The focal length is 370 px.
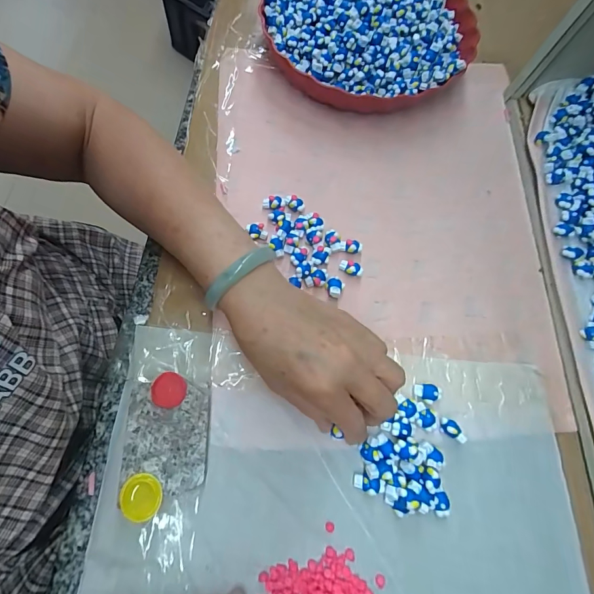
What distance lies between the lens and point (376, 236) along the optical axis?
0.378m

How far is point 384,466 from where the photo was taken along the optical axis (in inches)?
11.76

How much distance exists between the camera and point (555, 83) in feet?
1.420

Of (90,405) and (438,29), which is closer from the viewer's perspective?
(90,405)

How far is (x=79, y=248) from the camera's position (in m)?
0.376

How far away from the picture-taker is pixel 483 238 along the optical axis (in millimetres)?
396

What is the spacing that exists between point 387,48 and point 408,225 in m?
0.196

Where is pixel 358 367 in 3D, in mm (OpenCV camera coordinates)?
(39, 45, 256)

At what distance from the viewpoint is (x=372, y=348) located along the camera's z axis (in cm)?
27.7

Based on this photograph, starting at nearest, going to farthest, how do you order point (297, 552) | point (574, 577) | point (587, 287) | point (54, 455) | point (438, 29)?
point (54, 455)
point (297, 552)
point (574, 577)
point (587, 287)
point (438, 29)

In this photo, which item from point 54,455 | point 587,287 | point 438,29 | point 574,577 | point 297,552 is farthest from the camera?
point 438,29

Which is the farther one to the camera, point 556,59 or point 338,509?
point 556,59

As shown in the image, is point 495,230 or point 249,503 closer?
point 249,503

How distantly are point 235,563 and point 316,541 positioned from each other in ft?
0.198

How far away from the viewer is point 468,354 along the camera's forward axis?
353mm

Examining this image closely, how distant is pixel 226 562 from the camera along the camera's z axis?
278 millimetres

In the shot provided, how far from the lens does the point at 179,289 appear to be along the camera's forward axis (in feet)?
1.087

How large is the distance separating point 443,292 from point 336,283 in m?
0.106

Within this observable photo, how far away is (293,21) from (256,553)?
506mm

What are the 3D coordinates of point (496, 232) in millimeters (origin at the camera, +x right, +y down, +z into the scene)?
(200, -69, 400)

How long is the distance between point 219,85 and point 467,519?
48.0cm

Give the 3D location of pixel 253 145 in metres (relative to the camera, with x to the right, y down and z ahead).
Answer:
(-0.049, -0.168, 0.389)

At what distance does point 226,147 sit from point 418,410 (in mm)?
311
